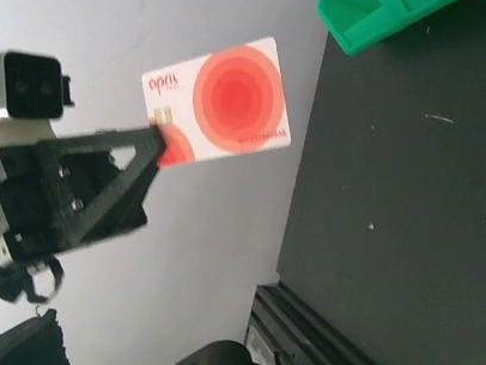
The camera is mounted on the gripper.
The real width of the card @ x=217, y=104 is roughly 5.2 cm.
